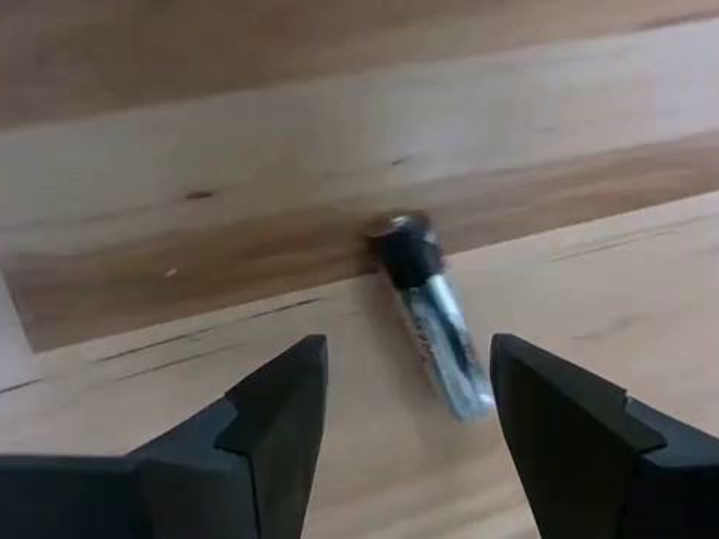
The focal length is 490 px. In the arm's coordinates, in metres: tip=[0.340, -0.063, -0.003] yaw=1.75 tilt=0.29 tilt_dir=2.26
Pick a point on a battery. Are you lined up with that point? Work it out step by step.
Battery: pixel (432, 313)
Spot straight below the gripper: (401, 342)
Gap right in the image ≈ 0.005 m
Gap up in the image ≈ 0.009 m
Image right, in the arm's axes = (cos(yaw), sin(yaw)) = (cos(1.75), sin(1.75)) = (-0.178, 0.984)
Image up, in the arm's axes = (-sin(yaw), cos(yaw)) = (-0.984, -0.178)
Move = gap right · image right + gap up · image up = 0.005 · (-0.178, 0.984) + 0.009 · (-0.984, -0.178) = (-0.010, 0.003) m
New position = tip + move = (0.340, -0.063) + (-0.010, 0.003) = (0.330, -0.060) m
Distance to move = √((-0.010)² + 0.003²) = 0.010 m
Lined up (within 0.02 m)? 0.010 < 0.02, so yes
